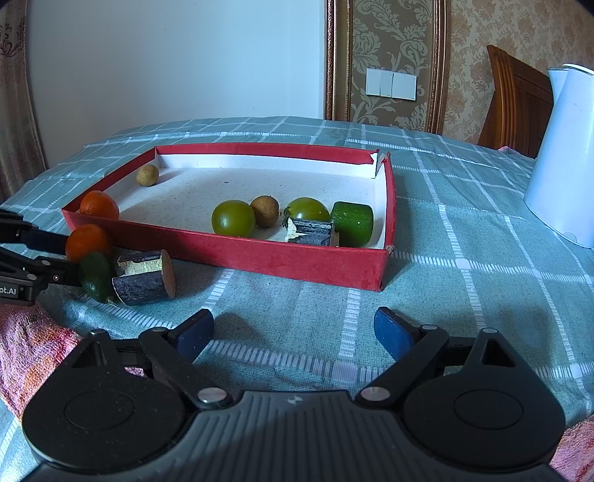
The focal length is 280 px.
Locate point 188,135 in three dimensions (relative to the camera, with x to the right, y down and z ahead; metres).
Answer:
(-0.223, -0.235, 0.522)

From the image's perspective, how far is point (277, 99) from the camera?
837 millimetres

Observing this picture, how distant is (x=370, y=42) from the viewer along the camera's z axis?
0.654 metres

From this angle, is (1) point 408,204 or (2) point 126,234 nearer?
(2) point 126,234

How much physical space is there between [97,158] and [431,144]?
2.310ft

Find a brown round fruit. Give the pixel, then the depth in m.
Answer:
(264, 210), 0.223 m

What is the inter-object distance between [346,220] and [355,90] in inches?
29.00

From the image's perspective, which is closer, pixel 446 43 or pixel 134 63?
pixel 446 43

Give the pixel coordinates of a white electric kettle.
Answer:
(564, 156)

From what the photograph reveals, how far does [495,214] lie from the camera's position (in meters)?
0.265

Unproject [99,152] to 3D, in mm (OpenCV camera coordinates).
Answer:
(-464, -224, 511)

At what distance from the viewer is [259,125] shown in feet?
1.850

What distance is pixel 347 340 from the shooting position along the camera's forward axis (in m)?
0.150

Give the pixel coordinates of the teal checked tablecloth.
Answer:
[464,230]

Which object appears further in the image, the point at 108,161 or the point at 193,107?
the point at 193,107

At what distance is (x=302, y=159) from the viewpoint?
1.061 ft

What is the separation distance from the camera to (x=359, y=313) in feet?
0.542

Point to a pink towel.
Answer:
(22,345)

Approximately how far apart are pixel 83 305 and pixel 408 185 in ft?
1.176

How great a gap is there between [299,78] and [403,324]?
0.908 metres

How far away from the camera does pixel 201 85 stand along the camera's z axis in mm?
787
